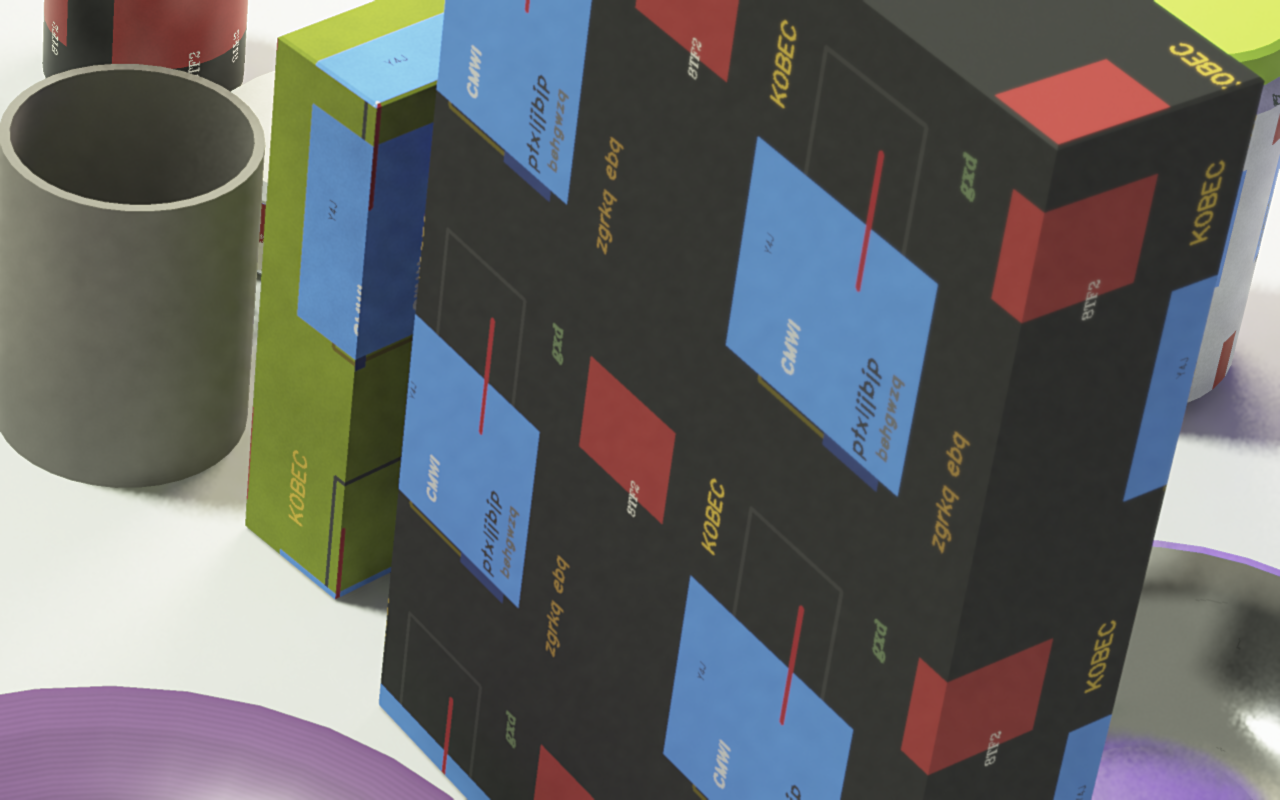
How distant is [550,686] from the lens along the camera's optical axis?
101.9 cm

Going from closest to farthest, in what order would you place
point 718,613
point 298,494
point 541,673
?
point 718,613, point 541,673, point 298,494

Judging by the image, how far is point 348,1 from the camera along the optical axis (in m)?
1.389

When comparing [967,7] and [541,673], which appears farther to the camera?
[541,673]

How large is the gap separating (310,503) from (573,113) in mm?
227

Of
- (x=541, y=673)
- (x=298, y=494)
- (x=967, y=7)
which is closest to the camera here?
(x=967, y=7)

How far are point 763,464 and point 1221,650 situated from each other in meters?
0.264

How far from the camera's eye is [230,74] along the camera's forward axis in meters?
1.314

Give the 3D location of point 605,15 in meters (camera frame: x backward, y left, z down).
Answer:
(-0.910, 0.008, -0.087)

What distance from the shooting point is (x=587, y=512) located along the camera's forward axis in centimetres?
97.9

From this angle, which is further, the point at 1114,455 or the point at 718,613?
the point at 718,613

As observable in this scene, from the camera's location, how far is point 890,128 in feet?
2.739

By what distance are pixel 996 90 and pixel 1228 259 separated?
42.2 centimetres

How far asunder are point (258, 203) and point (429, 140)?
10.1 centimetres

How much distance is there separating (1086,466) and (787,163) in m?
0.092

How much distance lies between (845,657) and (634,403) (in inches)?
3.36

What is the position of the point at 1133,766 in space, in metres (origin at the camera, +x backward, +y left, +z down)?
(-1.109, -0.136, 0.101)

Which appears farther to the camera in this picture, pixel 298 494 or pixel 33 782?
pixel 298 494

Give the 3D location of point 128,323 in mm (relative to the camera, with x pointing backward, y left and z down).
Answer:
(-1128, 143, -21)

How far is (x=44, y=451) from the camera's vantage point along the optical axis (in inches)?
45.73

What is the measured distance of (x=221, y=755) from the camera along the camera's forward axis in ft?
3.463

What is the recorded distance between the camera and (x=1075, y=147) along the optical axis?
31.33 inches

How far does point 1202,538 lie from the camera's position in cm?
120.1
